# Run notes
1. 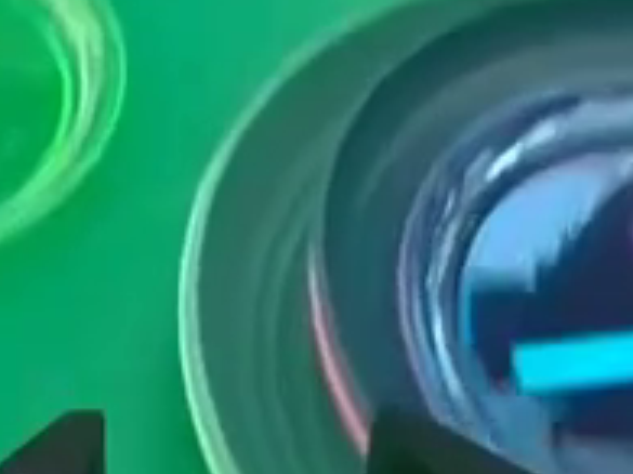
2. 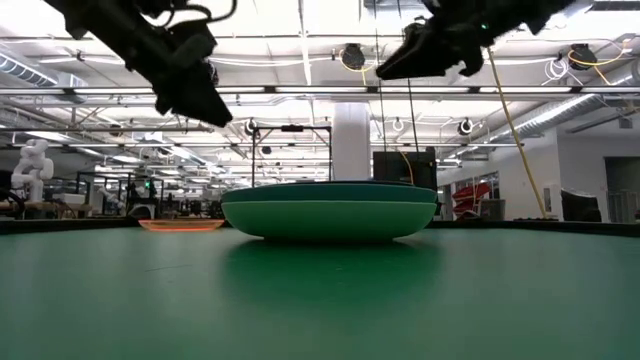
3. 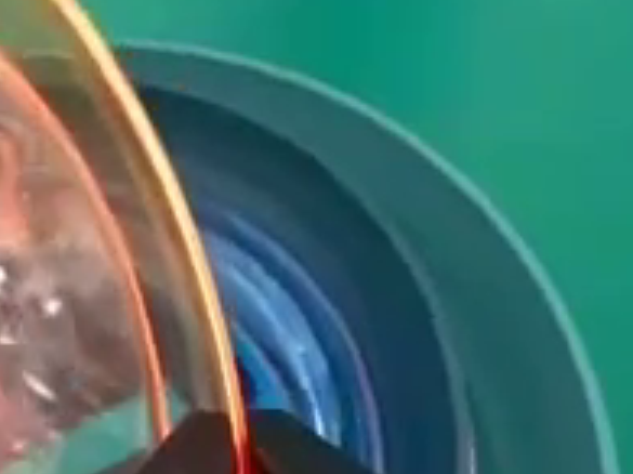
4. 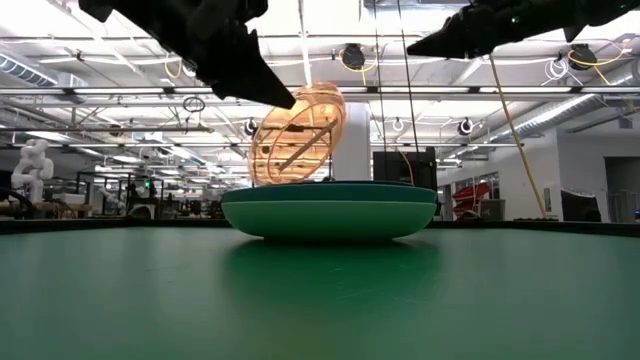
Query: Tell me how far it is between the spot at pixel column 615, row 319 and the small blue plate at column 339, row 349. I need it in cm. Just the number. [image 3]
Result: 9.6
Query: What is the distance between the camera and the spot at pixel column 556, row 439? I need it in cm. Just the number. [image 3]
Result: 20.6
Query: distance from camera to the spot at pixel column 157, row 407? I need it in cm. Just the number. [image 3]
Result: 12.1
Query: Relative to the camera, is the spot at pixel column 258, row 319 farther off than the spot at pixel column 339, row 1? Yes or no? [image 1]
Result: No.
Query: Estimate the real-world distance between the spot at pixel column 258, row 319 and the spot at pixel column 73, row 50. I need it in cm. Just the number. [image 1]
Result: 14.2
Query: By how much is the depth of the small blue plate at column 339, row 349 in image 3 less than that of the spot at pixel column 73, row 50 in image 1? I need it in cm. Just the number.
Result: 13.1
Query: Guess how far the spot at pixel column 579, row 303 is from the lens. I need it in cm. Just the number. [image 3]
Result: 28.7
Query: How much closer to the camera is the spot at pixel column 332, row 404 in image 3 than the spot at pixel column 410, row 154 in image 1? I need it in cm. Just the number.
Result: 7.4
